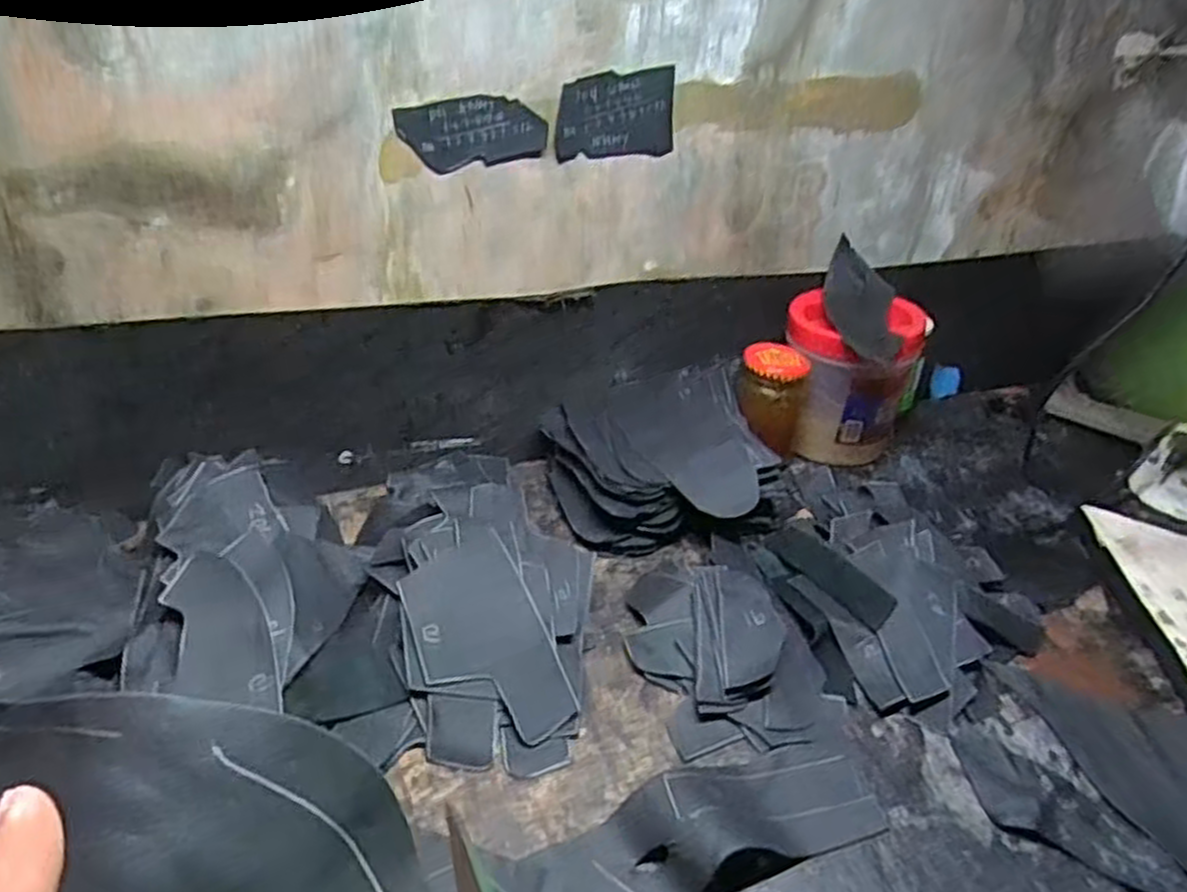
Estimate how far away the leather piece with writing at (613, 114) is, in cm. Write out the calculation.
Endpoints: (556, 114), (673, 114)
Real span: about 9.8 cm
Span in the image = 673 - 556 = 117 px
Focal length: about 800 px
Depth = focal length * real span / span in the image = 800 * 9.8 / 117 = 67.0 cm
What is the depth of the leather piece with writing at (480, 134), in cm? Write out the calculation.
Endpoints: (401, 141), (542, 118)
Real span: about 11.6 cm
Span in the image = sqrt((542 - 401)^2 + (141 - 118)^2) = 143 px
Depth = focal length * real span / span in the image = 800 * 11.6 / 143 = 64.9 cm
